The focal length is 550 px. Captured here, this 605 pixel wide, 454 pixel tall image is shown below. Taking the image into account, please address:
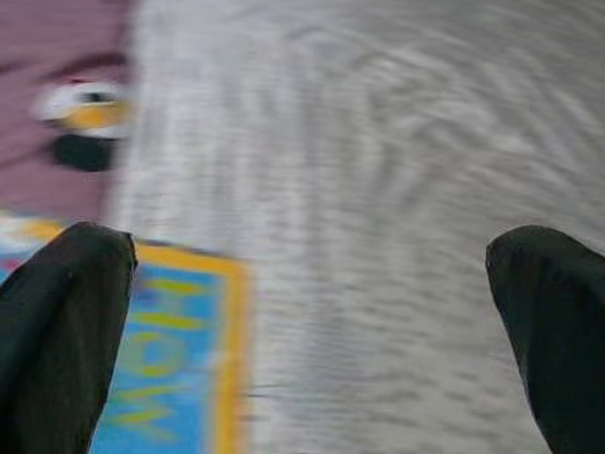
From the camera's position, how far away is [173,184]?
44.1cm

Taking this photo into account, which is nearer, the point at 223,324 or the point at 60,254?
the point at 60,254

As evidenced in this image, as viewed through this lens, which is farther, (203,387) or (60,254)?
(203,387)

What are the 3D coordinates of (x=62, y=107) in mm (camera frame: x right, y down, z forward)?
(-207, -103, 460)

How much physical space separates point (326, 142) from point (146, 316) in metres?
0.26

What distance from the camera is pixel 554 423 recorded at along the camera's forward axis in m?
0.09

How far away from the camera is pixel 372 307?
1.224 feet

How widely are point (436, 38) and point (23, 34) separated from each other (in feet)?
1.63

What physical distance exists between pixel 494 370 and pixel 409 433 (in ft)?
0.24

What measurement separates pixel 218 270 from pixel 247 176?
0.12 metres

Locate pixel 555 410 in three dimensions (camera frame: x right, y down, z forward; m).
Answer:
(0.038, 0.027, 0.086)

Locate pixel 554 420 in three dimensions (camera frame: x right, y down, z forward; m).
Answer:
(0.038, 0.029, 0.086)

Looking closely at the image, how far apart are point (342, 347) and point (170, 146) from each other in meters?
0.24

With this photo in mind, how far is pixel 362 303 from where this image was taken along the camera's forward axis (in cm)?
37.5

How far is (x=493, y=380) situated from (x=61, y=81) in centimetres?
42.9

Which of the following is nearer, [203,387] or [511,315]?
[511,315]

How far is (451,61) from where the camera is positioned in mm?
672

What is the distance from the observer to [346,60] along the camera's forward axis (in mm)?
642

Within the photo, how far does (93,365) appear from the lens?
3.19 inches

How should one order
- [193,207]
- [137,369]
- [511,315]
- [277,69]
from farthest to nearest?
[277,69] → [193,207] → [137,369] → [511,315]

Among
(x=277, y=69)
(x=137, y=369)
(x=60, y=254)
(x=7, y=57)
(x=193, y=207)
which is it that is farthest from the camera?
(x=277, y=69)

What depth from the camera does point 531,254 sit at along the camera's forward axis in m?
0.09

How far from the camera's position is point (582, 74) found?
27.20 inches
